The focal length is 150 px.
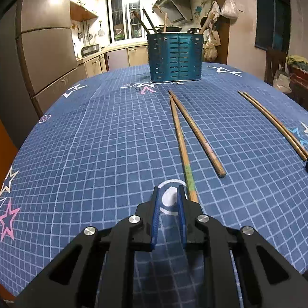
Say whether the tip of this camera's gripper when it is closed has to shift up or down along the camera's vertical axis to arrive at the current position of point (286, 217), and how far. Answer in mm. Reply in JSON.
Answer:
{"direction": "down", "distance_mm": 25}

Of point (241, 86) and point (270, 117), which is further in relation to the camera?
point (241, 86)

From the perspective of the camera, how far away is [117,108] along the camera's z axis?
26.7 centimetres

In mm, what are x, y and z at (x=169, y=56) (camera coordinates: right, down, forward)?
(32, -248, 308)

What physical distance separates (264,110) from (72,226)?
0.359 m

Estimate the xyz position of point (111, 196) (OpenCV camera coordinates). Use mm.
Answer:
(-43, 41, 135)

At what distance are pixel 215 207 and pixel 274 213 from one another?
63mm

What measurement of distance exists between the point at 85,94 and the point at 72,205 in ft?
1.171

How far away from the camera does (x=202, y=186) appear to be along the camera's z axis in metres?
0.132

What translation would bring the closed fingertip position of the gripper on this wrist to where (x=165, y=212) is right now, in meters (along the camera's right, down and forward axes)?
(-0.004, 0.013, -0.011)

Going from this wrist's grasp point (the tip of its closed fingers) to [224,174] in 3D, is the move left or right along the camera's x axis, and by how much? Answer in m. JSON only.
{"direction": "right", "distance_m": 0.057}

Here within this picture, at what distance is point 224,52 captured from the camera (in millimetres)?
1022

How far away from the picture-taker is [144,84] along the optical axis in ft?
1.166

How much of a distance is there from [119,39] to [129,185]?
3.529m

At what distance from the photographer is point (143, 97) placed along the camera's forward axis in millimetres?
291

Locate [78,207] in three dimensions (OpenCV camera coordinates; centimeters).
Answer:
(-8.0, 5.3, 12.9)

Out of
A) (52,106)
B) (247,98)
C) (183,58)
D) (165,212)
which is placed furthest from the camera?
(52,106)

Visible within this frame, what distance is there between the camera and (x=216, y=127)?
0.194 metres

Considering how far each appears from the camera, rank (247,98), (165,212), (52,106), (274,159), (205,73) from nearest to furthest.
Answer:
(165,212) < (274,159) < (247,98) < (52,106) < (205,73)

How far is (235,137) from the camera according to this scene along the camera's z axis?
0.578 ft

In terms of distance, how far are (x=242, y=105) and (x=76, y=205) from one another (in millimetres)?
315

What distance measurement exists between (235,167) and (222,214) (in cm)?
5.8

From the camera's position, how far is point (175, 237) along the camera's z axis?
101 millimetres

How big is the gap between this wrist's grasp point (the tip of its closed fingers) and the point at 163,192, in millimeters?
6

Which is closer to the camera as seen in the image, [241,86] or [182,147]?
[182,147]

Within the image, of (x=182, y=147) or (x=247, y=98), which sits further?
(x=247, y=98)

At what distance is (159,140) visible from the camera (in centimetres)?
18.6
